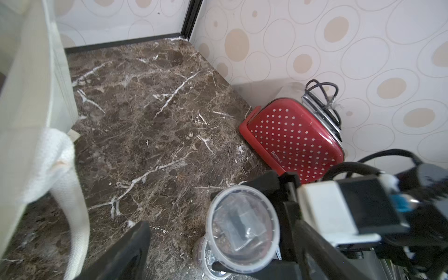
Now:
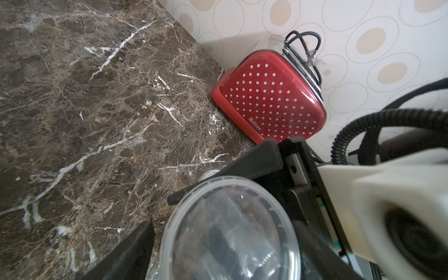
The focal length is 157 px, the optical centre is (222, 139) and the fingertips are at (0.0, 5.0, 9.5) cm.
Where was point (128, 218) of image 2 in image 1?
[171, 223]
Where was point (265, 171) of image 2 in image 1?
[268, 188]
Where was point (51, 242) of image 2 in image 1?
[123, 230]
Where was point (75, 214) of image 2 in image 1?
[138, 214]
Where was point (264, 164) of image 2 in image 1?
[267, 184]
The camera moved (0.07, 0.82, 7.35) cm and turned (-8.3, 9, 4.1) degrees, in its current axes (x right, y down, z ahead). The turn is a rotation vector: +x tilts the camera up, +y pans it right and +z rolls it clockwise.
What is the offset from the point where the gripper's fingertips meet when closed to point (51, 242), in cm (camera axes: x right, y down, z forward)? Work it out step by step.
Match in image 1: (123, 230)
Lens distortion: small
Corrected for the turn = (123, 230) rotated by (8.3, -9, -4.1) degrees = (101, 218)
Parallax in x = 101 - 51 = 50 px
Pixels from centre = 101 - 222 = -121 px
Depth = (focal length × move right - pixels from centre × move ahead) / parallax = (157 × 0.07 - (-121) × 7.35) / 50 = (10.99 - (-889.35)) / 50 = 900.34 / 50 = 18.0 cm
Right of the camera ≈ -19.7 cm
Down from the camera ≈ 11.1 cm
From the fingertips = (right, down, depth) - fingertips = (-19.7, 11.1, 18.0) - (0.0, 5.0, 9.5) = (-19.7, 6.1, 8.5) cm
Would the fingertips close on that exact spot? no
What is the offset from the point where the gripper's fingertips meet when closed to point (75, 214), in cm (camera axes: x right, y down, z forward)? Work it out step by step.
Match in image 1: (138, 214)
Lens distortion: small
Corrected for the turn = (138, 214) rotated by (8.3, -9, -4.1) degrees = (115, 200)
Parallax in x = 115 - 75 = 40 px
Pixels from centre = 115 - 222 = -107 px
Depth = (focal length × move right - pixels from centre × move ahead) / parallax = (157 × 0.07 - (-107) × 7.35) / 40 = (10.99 - (-786.45)) / 40 = 797.44 / 40 = 19.9 cm
Right of the camera ≈ -18.7 cm
Down from the camera ≈ 8.9 cm
From the fingertips = (right, down, depth) - fingertips = (-18.7, 8.9, 19.9) - (0.0, 5.0, 9.5) = (-18.7, 3.9, 10.4) cm
Would the fingertips close on that exact spot? no
